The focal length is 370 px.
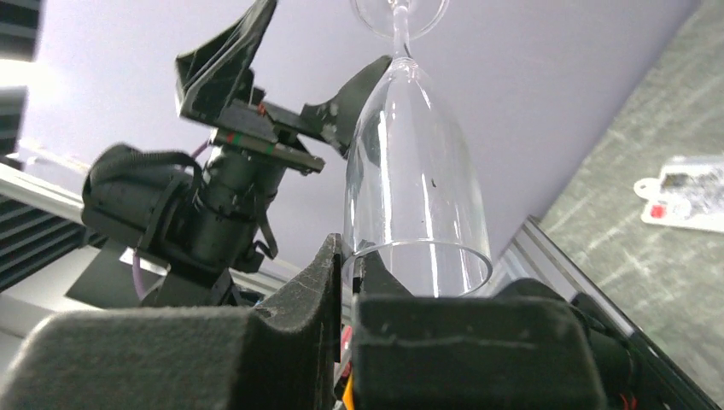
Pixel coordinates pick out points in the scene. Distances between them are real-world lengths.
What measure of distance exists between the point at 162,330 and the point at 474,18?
588 millimetres

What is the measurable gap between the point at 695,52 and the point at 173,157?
2.021 feet

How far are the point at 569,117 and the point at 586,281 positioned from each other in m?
0.257

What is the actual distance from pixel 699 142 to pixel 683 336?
0.714 ft

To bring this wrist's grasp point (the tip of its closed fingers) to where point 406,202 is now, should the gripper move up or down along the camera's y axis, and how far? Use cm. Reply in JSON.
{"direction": "up", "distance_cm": 1.9}

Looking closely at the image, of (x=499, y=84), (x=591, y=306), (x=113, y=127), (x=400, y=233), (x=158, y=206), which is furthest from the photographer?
(x=113, y=127)

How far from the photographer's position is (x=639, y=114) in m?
0.508

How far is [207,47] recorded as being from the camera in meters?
0.240

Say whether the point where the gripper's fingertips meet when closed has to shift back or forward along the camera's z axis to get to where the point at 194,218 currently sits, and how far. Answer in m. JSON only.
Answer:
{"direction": "forward", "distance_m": 0.137}

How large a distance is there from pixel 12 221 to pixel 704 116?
11.887ft

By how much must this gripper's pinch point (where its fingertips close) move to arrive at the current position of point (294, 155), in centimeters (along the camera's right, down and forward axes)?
(-4.5, -5.1, 10.6)

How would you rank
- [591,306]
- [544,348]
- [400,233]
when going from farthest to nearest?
[591,306] → [400,233] → [544,348]

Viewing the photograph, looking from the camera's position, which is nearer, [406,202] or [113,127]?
[406,202]

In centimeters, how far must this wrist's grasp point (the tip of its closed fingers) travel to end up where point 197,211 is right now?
18.5

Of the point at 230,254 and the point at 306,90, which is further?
the point at 306,90

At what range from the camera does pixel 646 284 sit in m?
0.398

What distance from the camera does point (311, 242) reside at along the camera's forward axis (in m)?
0.678

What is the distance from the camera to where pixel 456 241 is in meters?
0.123

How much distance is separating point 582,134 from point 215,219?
55.8 cm

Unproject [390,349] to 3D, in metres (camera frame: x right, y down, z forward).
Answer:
(0.002, 0.012, 0.031)

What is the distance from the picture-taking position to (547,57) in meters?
0.542

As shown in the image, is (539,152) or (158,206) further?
(539,152)

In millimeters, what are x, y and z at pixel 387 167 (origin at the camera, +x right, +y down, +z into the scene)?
(7, -13, 142)

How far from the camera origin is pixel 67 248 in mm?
3136

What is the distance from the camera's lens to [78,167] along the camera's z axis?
0.660 meters

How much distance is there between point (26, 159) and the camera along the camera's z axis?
67.1 centimetres

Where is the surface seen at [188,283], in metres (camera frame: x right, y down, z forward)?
(-0.139, 0.061, 0.283)
